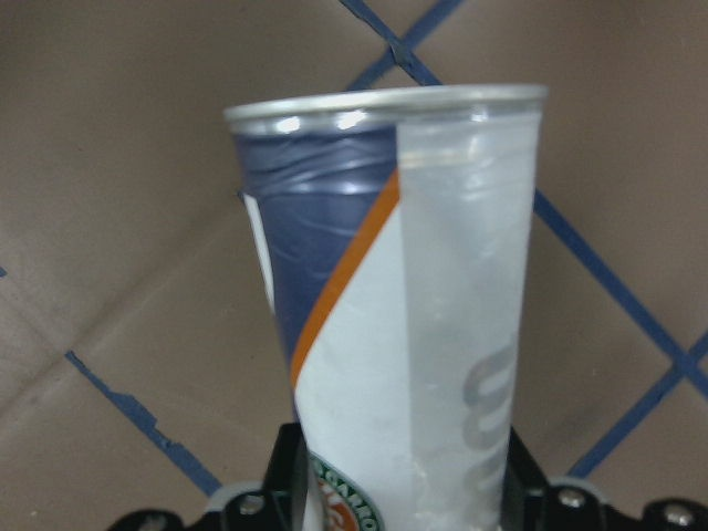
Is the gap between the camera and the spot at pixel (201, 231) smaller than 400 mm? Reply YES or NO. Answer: YES.
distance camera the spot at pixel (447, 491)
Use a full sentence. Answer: Along the camera's viewing axis, the spot at pixel (447, 491) is 145 mm out.
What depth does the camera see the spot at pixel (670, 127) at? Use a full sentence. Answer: The camera's distance to the spot at pixel (670, 127) comes out to 296 mm.
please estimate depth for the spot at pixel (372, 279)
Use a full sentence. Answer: The camera depth at the spot at pixel (372, 279) is 137 mm.
